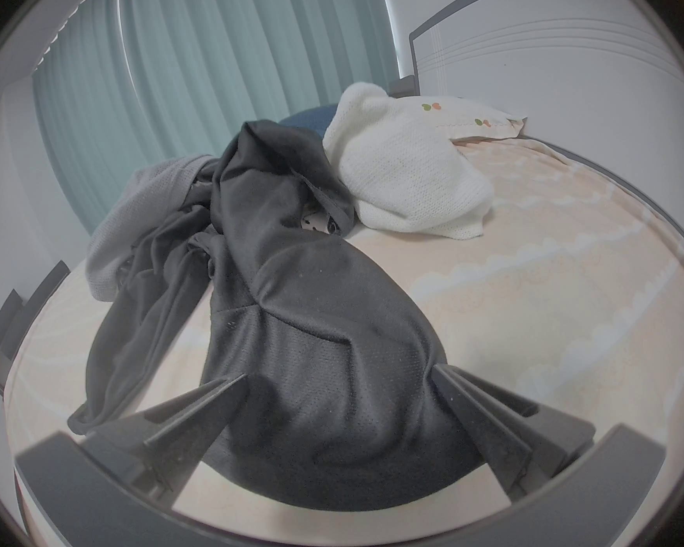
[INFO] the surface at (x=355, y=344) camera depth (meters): 0.087
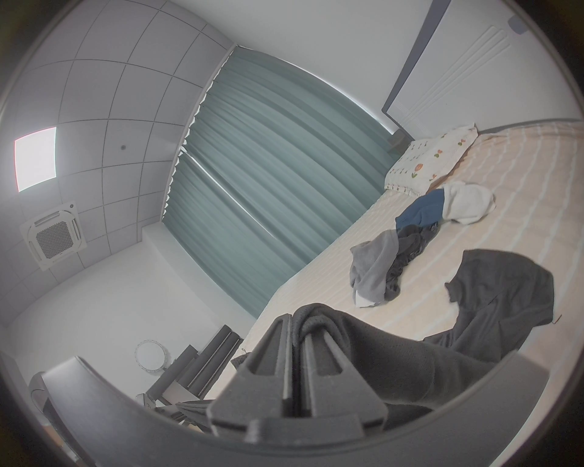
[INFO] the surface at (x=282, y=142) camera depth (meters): 1.529
